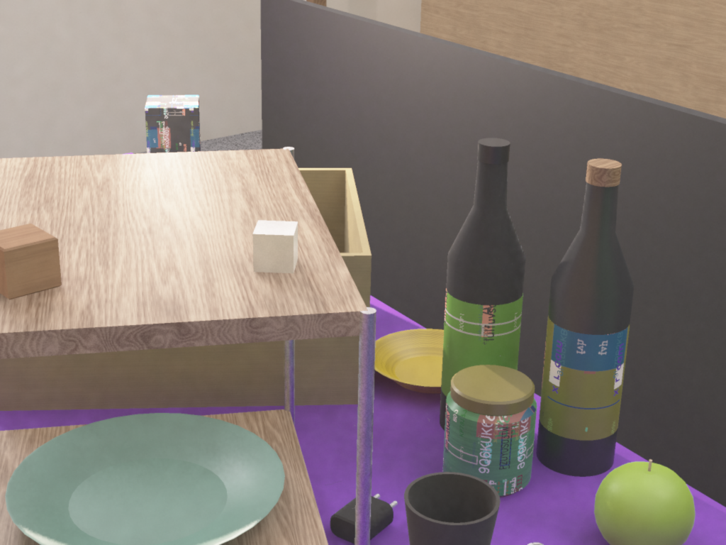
A straight line from the jar at x=490, y=426 to the block at x=275, y=246 would be 34 centimeters long.
Checking the block at x=275, y=246 against the bottle at x=483, y=277, the farther from the camera turns out to be the bottle.
Checking the point at x=659, y=81 against the point at x=269, y=331, the farther from the camera turns out to be the point at x=659, y=81.
Comparing the point at x=548, y=70 and the point at x=103, y=155, the smaller distance from the camera belongs to the point at x=103, y=155.
Seen from the camera, the point at x=448, y=365 lies at a depth of 118 centimeters.
